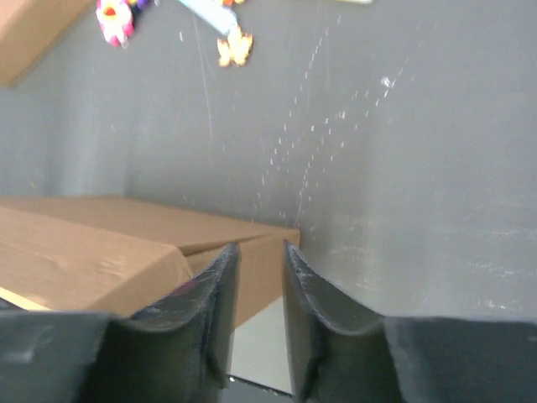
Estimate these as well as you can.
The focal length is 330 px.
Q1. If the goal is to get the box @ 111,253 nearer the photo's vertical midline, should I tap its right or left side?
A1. Left.

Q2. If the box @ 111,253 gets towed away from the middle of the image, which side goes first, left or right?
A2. Left.

